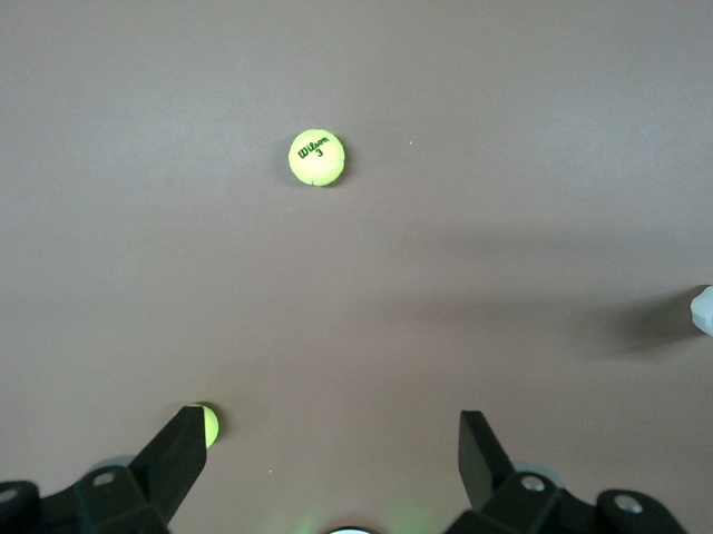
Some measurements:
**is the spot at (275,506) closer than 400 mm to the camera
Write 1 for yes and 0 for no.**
0

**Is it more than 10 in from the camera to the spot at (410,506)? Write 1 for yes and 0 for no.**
1

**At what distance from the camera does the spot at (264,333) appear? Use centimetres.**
Approx. 62.2 cm

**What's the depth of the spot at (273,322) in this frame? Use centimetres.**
Approx. 61.9 cm

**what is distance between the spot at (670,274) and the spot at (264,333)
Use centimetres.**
Approx. 57.9 cm

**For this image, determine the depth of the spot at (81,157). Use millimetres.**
Approx. 575 mm

